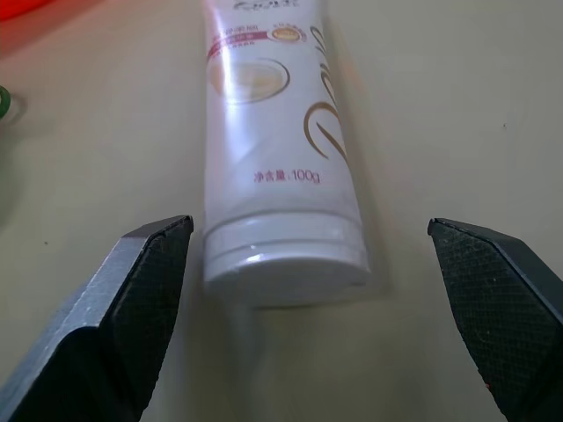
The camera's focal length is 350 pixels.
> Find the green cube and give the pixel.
This image doesn't seem to have a green cube in it.
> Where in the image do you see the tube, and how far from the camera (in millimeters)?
<280, 157>, 94 millimetres
